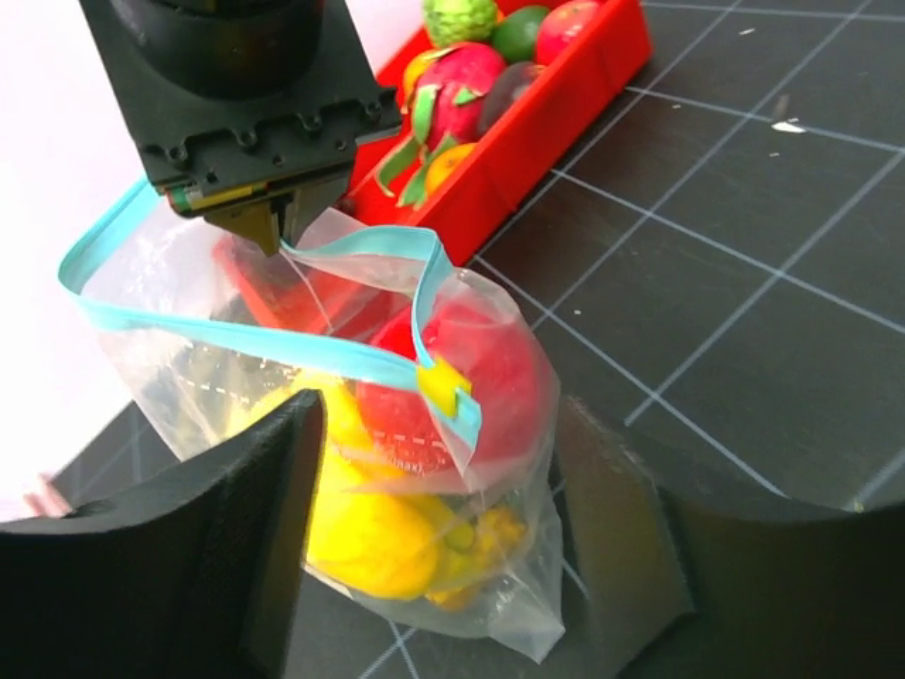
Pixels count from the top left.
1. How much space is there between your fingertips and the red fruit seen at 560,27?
Around 0.448 m.
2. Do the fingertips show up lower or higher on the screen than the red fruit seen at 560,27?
Lower.
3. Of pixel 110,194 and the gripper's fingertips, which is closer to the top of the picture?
Pixel 110,194.
